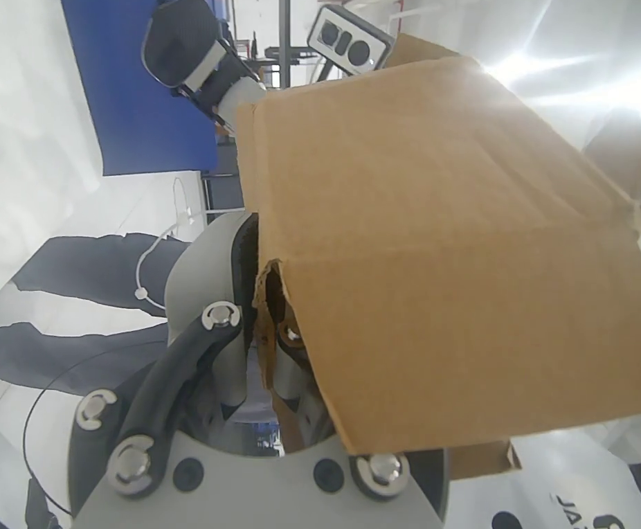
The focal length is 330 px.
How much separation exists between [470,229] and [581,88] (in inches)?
229.41

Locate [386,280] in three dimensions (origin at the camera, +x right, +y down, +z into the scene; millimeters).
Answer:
(13, 3, 72)

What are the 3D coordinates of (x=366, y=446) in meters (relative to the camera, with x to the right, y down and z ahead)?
(0.008, 0.034, 0.065)

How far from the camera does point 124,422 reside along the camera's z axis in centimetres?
6.3

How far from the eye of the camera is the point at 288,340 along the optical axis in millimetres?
81

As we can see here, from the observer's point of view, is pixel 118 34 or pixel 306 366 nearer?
pixel 306 366

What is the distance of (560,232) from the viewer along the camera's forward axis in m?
0.08

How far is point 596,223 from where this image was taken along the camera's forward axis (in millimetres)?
79

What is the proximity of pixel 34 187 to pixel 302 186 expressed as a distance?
38.5 cm

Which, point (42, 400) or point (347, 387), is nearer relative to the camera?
point (347, 387)

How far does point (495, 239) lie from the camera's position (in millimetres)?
76

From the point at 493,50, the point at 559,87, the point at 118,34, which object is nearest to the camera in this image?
the point at 118,34

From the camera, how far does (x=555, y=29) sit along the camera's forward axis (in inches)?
174.23

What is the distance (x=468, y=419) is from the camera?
0.224ft

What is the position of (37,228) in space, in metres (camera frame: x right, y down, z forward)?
(-0.312, -0.038, 0.315)

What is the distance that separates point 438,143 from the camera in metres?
0.10

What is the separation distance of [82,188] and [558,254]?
0.52 m

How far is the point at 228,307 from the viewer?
8.6cm

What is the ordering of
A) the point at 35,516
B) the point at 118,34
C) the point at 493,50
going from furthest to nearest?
1. the point at 493,50
2. the point at 35,516
3. the point at 118,34

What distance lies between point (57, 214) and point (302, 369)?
427 mm

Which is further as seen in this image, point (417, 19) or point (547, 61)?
point (417, 19)

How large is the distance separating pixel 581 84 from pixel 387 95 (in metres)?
5.78

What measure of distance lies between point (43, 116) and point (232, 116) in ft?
0.90
